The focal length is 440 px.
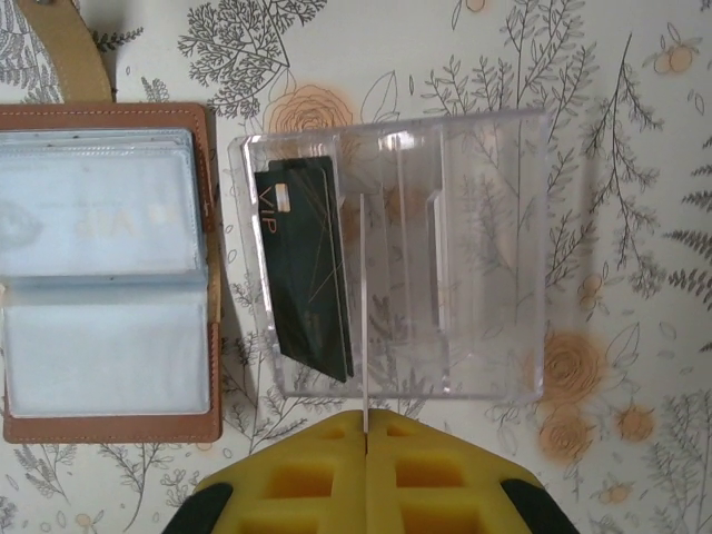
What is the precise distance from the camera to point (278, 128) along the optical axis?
19.5 centimetres

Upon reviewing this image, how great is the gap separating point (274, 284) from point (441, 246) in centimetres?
8.0

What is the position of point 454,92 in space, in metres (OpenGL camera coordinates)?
(0.042, 0.077, -0.191)

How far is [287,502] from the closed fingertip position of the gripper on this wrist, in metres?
0.036

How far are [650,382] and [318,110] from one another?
21.9 cm

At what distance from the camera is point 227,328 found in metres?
0.218

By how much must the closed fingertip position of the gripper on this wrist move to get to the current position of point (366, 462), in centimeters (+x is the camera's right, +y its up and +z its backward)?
(0.0, 0.5, 2.5)

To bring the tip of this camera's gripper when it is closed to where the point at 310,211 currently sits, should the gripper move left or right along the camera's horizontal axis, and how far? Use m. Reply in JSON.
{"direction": "left", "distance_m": 0.019}

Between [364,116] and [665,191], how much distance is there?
5.75 inches

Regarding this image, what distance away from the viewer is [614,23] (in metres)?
0.184

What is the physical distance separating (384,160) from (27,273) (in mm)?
171

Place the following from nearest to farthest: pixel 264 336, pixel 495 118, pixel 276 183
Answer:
pixel 276 183, pixel 495 118, pixel 264 336

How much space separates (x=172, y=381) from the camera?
0.203 metres

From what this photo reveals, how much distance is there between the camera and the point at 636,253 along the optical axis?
0.210m

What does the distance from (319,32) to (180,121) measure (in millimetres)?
72

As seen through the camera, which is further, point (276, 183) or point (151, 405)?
point (151, 405)

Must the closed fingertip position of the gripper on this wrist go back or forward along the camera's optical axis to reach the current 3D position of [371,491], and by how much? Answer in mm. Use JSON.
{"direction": "back", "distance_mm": 33}

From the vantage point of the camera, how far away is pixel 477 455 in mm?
70

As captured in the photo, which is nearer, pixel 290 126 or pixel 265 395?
pixel 290 126

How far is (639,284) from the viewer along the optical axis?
0.214 metres

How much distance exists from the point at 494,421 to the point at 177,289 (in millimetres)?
176

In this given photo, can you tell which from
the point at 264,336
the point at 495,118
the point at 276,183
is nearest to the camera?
the point at 276,183

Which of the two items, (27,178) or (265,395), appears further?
(265,395)

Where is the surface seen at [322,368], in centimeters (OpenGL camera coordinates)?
(-1.6, -4.3, -18.5)

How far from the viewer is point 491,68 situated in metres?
0.189

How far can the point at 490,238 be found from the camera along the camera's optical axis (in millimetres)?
207

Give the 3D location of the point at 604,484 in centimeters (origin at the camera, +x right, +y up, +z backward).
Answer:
(13.9, -12.3, -24.3)
